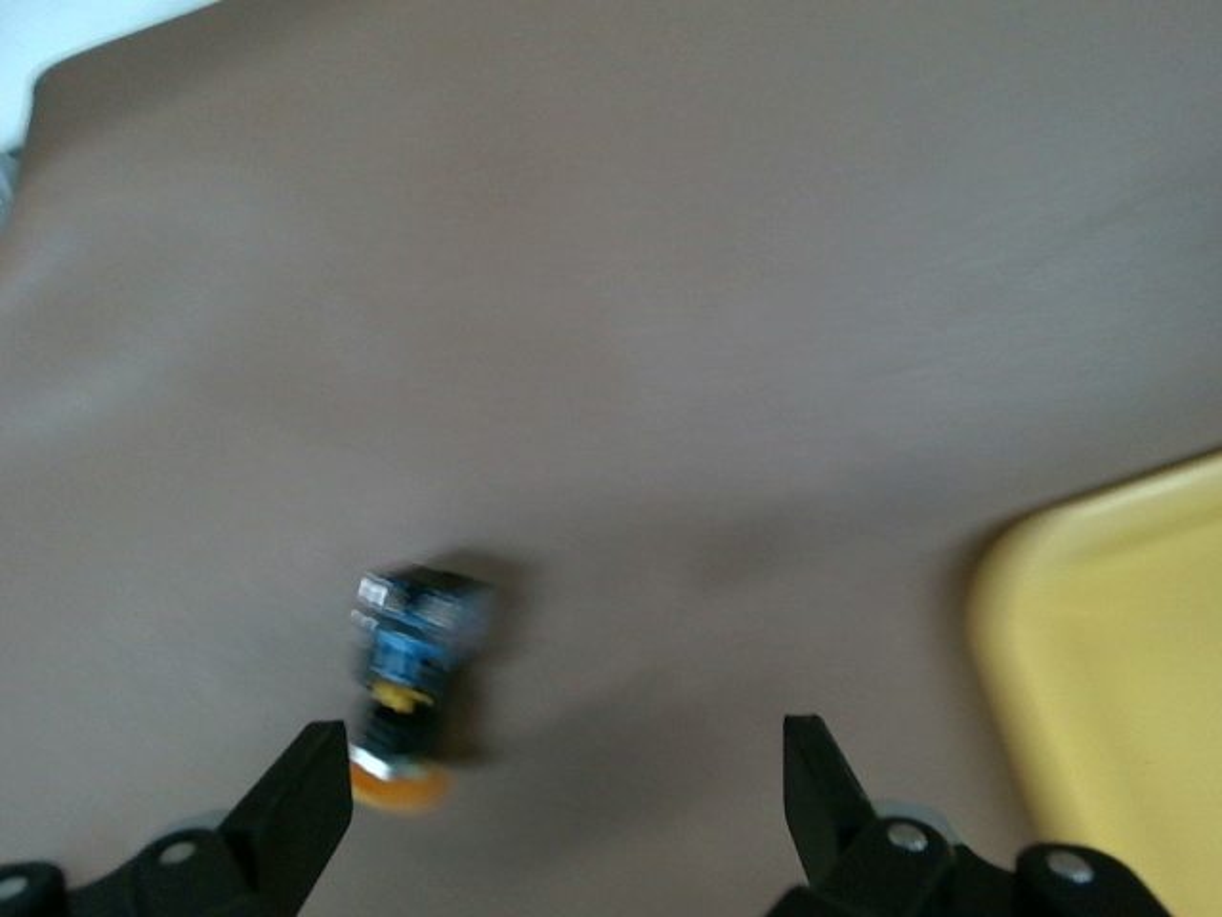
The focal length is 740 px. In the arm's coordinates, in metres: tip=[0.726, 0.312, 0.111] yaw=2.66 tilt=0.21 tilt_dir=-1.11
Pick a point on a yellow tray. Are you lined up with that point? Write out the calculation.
Yellow tray: at (1096, 600)
Where the gripper would land: (635, 626)
Error right in the picture ≈ 0.156 m
Error up in the picture ≈ 0.012 m
Picture right, in the arm's axes = (cos(yaw), sin(yaw)) = (cos(2.66), sin(2.66)) = (-0.886, 0.463)
Picture up, in the arm's axes = (-sin(yaw), cos(yaw)) = (-0.463, -0.886)
Move = error right × picture right + error up × picture up = 0.156 × (-0.886, 0.463) + 0.012 × (-0.463, -0.886) = (-0.144, 0.062) m
New position = tip + move = (0.726, 0.312) + (-0.144, 0.062) = (0.582, 0.374) m
Length of the move = √((-0.144)² + 0.062²) = 0.157 m
Lined up (within 0.02 m)? 0.157 ≥ 0.02, so no
